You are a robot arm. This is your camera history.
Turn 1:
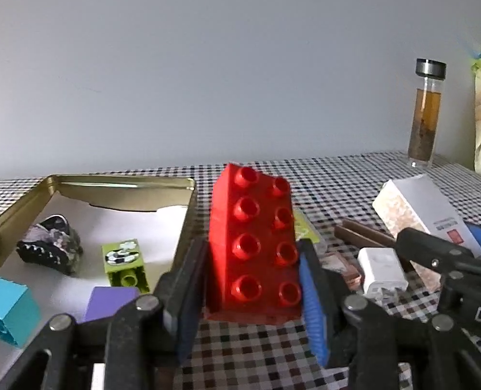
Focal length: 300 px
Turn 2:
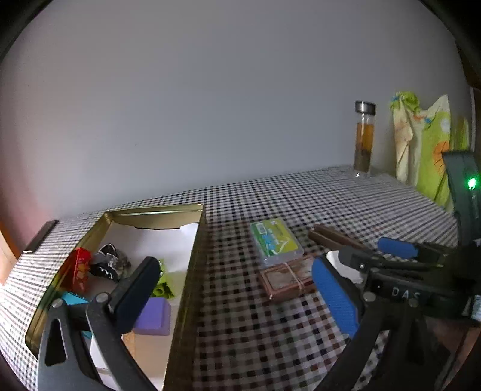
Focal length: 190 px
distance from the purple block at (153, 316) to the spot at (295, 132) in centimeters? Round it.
Roughly 45cm.
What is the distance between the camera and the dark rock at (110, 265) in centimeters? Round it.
The depth is 18cm.
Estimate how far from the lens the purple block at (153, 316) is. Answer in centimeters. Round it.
Looks like 14cm.
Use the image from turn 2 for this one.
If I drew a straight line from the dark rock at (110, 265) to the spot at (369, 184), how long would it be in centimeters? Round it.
Approximately 56cm.
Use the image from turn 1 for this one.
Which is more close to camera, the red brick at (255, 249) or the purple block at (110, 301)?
Should be the red brick.
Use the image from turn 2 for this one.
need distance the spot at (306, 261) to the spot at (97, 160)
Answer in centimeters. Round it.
The distance is about 49cm.
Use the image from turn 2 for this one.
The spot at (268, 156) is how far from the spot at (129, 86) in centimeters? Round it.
~38cm
